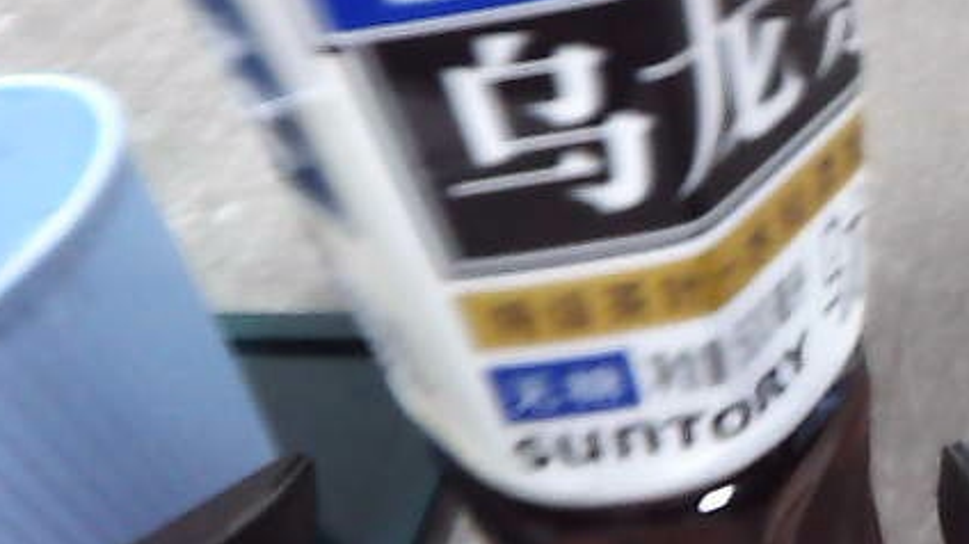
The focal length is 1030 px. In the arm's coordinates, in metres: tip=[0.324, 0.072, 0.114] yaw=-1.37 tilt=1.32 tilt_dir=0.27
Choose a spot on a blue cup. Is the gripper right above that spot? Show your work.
Blue cup: at (62, 396)
Where the gripper would land: (634, 482)
Gap right in the image ≈ -0.086 m
Gap up in the image ≈ 0.029 m
Image right, in the arm's axes = (cos(yaw), sin(yaw)) = (cos(-1.37), sin(-1.37)) = (0.199, -0.980)
Image up, in the arm's axes = (-sin(yaw), cos(yaw)) = (0.980, 0.199)
Move = gap right * image right + gap up * image up = -0.086 * (0.199, -0.980) + 0.029 * (0.980, 0.199) = (0.011, 0.090) m
Goal = tip + move = (0.324, 0.072) + (0.011, 0.090) = (0.335, 0.162) m
Distance to move = sqrt(0.011^2 + 0.090^2) = 0.091 m
Lined up (within 0.02 m)? 0.091 >= 0.02, so no
